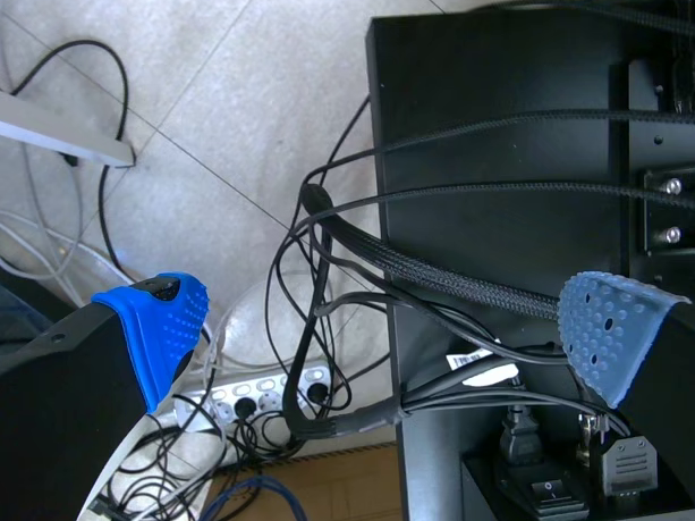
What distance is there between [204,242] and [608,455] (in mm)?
725

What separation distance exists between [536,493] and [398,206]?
18.9 centimetres

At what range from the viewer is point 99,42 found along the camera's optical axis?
0.775 m

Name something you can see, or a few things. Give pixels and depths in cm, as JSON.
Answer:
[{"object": "power strip", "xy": [268, 385], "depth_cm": 78.5}, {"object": "black cabinet", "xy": [492, 141], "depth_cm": 28.4}]

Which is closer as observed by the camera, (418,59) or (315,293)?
(418,59)

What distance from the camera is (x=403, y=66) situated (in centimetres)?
27.8

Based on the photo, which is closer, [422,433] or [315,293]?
[422,433]

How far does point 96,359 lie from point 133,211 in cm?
81.9

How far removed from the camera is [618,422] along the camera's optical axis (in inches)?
9.77

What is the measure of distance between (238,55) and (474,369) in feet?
2.382

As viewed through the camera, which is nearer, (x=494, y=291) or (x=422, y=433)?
(x=494, y=291)

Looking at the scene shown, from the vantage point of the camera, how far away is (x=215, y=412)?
785 millimetres

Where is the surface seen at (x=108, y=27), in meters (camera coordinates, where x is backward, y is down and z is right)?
(-0.774, -0.401, -0.413)

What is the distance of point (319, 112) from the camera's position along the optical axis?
0.812 m

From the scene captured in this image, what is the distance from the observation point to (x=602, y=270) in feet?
0.978

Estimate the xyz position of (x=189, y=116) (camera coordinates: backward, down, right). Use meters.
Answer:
(-0.799, -0.257, -0.281)

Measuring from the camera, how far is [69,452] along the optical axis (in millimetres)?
72

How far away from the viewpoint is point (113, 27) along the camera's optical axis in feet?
2.540
